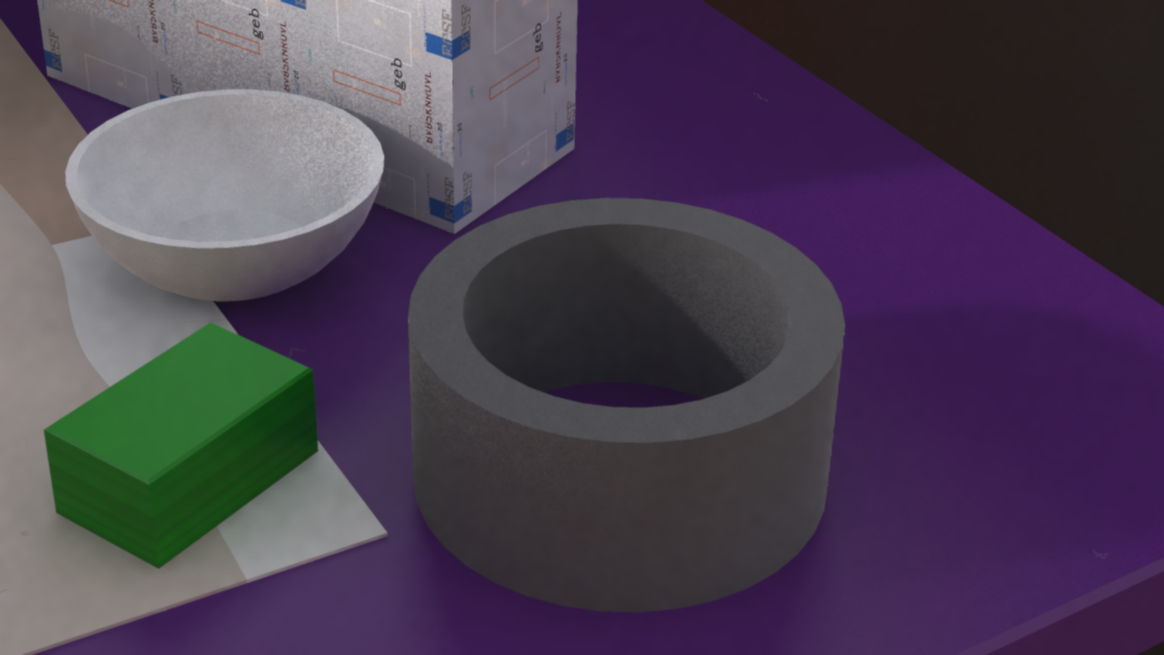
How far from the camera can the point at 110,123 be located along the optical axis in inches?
23.50

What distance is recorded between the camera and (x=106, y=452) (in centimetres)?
48.4

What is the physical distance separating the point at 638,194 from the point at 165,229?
0.453ft

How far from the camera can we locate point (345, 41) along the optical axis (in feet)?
1.974

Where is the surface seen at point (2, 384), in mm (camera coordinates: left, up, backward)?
(148, -15, -548)

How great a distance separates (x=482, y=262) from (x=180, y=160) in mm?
137

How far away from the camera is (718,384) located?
1.788 ft

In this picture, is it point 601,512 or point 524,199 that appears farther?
point 524,199

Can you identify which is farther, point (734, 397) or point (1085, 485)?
point (1085, 485)

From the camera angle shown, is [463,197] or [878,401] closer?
[878,401]

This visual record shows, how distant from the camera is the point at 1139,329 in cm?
58.2

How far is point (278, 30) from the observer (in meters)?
0.615

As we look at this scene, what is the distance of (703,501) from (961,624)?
2.62 inches

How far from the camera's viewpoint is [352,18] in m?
0.596

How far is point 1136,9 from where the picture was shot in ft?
2.659

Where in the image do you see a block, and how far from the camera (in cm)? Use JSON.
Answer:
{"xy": [182, 443], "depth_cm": 48.7}

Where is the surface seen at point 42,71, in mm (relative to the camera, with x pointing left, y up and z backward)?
(173, 82, -690)

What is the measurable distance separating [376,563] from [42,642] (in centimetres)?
7.6
